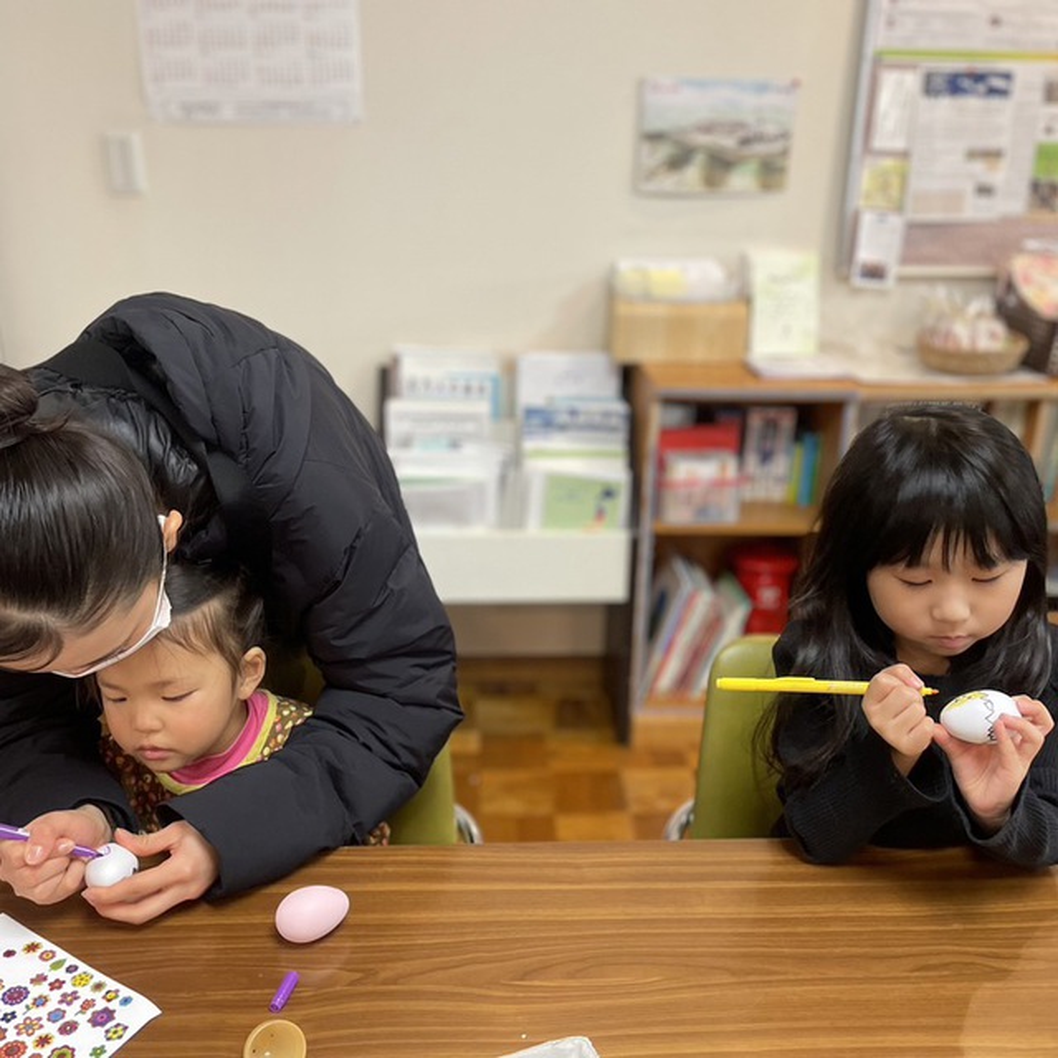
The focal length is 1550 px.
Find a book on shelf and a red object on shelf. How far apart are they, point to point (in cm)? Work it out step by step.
Book on shelf: pixel (690, 629), depth: about 263.1 cm
Red object on shelf: pixel (766, 584), depth: about 264.0 cm
Difference in the image plane: about 15.1 cm
Depth difference = 264.0 - 263.1 = 0.9 cm
Distance = sqrt(difference in the image plane^2 + depth difference^2) = sqrt(15.1^2 + 0.9^2) = 15.1 cm
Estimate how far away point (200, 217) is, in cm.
257.7
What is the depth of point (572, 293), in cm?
267.3
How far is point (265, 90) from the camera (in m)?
2.504
